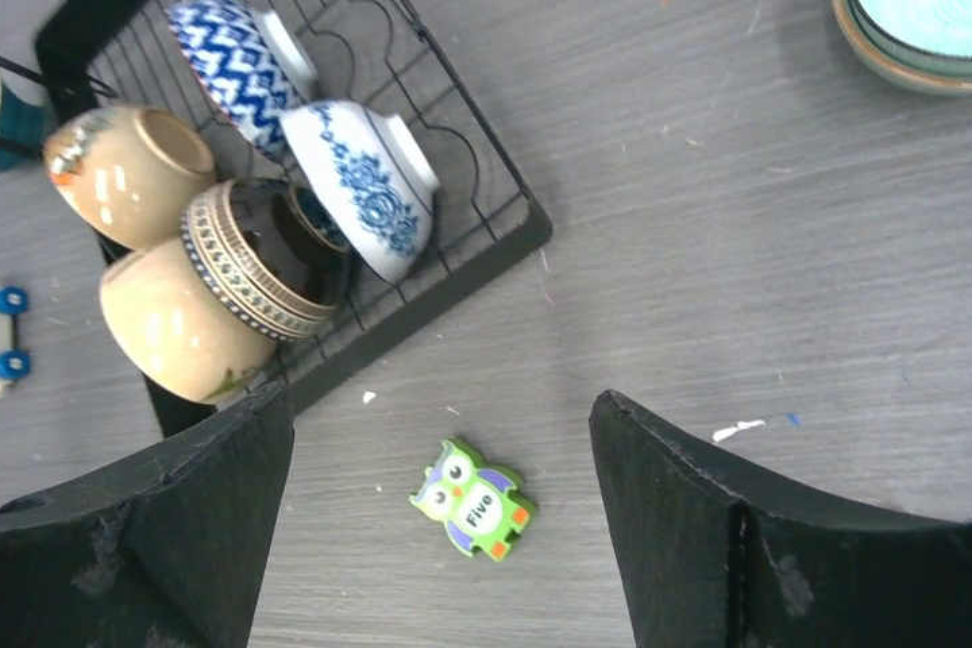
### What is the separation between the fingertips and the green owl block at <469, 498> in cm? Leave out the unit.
22.1

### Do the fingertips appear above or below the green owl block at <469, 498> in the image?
above

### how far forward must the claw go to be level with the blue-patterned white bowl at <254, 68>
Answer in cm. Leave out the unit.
27.1

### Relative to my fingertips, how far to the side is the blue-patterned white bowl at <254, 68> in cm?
left 11.7

